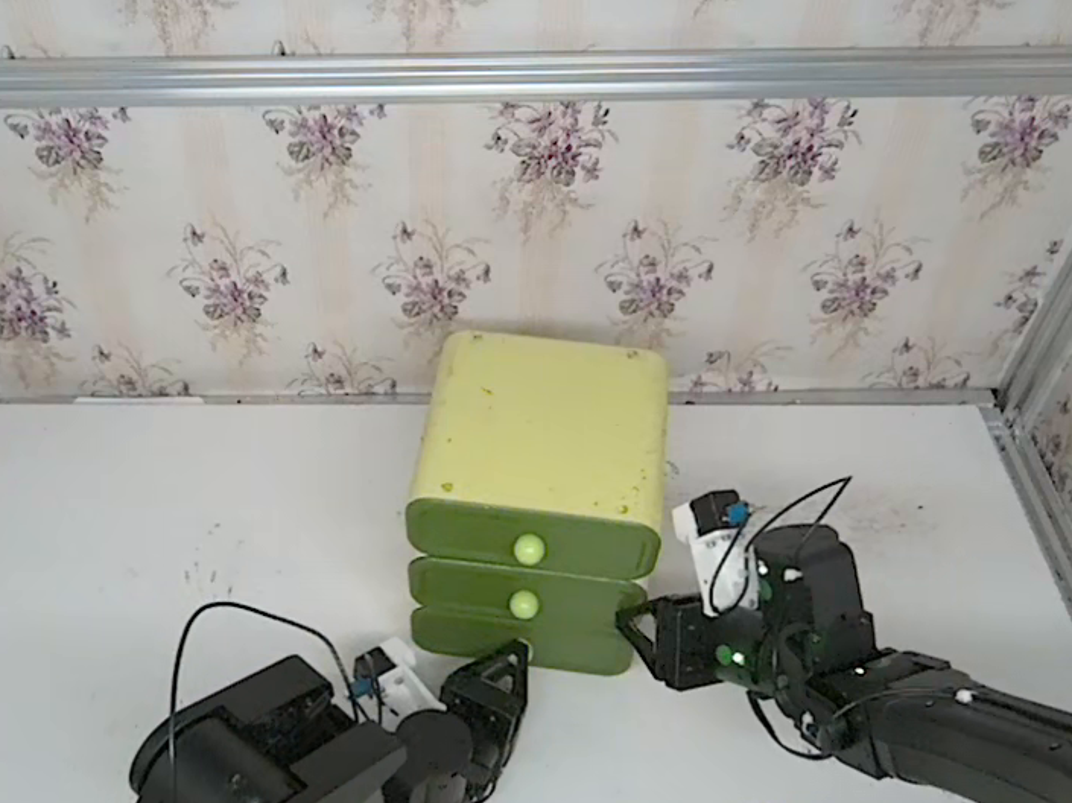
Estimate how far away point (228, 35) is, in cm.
96.2
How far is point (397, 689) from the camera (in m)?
0.930
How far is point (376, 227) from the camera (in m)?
1.113
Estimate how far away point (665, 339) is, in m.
1.230
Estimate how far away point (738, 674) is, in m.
0.805
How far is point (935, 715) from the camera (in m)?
0.625
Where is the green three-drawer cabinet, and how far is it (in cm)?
(540, 464), 88.3 cm
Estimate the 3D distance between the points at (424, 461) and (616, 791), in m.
0.324
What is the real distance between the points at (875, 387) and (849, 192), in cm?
27.1
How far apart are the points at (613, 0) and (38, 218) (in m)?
0.583
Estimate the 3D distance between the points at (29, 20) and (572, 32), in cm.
46.5
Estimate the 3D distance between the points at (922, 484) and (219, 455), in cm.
77.0
